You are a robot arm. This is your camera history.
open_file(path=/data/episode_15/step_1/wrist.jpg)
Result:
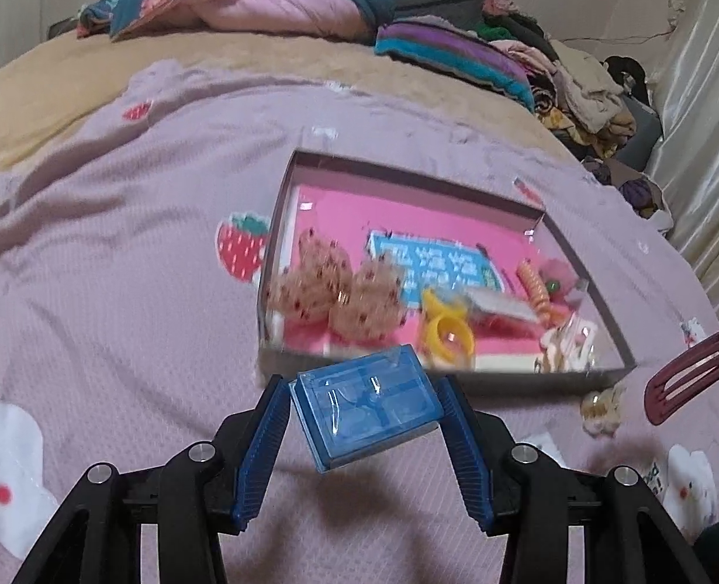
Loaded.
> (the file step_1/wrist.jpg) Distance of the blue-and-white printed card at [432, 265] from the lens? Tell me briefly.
Approximately 0.308 meters.
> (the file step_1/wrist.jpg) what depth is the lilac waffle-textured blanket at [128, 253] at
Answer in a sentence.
It's about 0.233 meters away.
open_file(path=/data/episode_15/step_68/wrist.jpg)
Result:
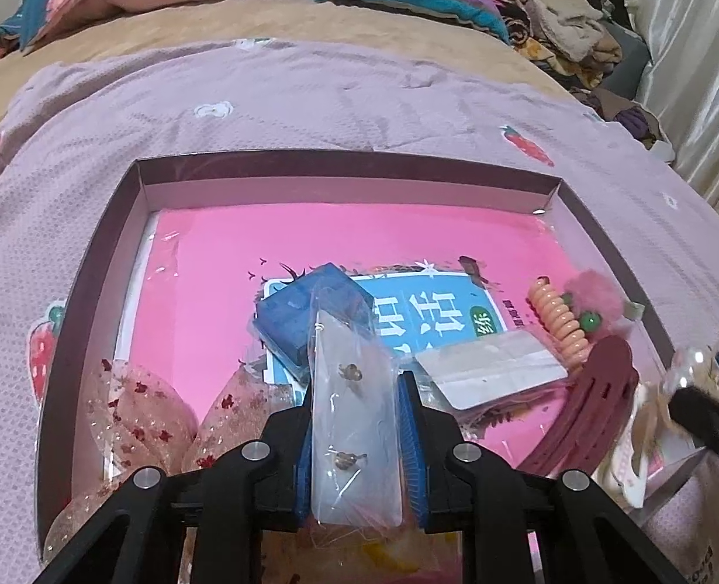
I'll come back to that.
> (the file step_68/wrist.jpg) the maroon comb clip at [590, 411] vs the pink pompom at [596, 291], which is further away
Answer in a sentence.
The pink pompom is further away.
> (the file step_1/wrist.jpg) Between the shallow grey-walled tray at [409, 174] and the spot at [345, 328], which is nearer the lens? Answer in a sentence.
The spot at [345, 328] is nearer the lens.
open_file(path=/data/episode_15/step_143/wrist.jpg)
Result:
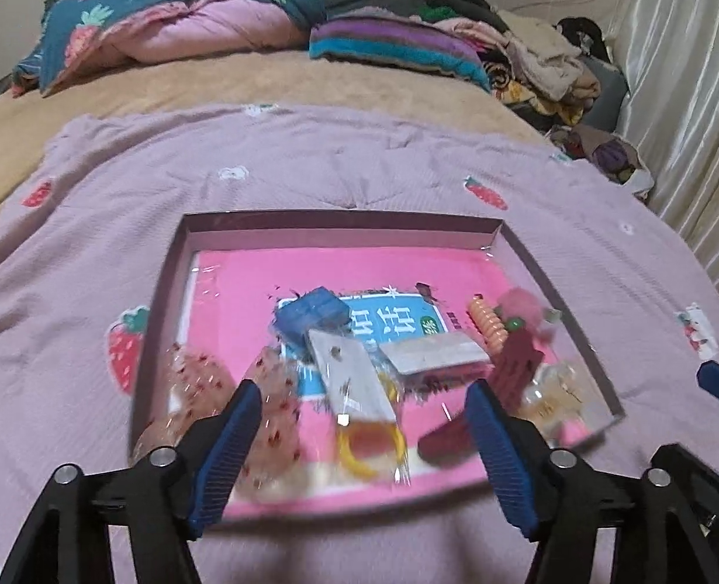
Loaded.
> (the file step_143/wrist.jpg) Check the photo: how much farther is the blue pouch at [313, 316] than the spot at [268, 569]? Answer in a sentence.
The blue pouch at [313, 316] sits 0.090 meters further back.
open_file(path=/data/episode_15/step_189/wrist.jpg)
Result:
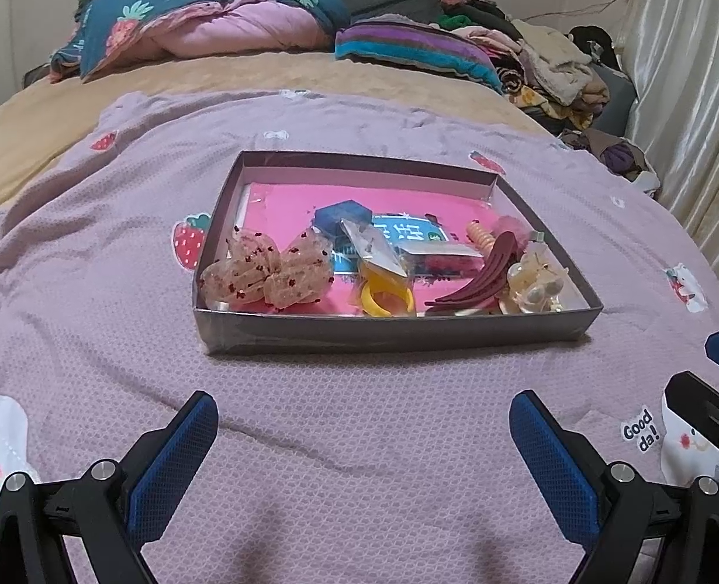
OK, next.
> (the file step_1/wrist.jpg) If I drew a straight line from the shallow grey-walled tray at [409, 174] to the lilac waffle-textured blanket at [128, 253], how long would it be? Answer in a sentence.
It comes to 0.274 meters.
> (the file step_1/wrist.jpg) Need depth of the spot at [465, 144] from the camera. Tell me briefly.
0.551 meters from the camera.
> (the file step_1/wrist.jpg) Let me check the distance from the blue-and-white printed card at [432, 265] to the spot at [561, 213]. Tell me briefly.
Around 0.313 meters.
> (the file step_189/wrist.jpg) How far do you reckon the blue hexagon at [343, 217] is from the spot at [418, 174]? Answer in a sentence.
I'd say 0.145 meters.
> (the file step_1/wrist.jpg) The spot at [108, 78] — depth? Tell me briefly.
0.490 meters.
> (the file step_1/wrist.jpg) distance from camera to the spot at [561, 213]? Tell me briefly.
Somewhere near 0.478 meters.
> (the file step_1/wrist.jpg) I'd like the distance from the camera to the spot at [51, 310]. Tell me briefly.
Maybe 0.181 meters.
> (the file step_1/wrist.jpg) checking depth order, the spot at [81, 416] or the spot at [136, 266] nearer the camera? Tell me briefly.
The spot at [81, 416], it seems.
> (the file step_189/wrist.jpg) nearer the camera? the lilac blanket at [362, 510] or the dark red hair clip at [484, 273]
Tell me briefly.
the lilac blanket
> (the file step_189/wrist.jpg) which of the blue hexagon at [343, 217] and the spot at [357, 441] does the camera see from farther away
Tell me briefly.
The blue hexagon at [343, 217], by depth.
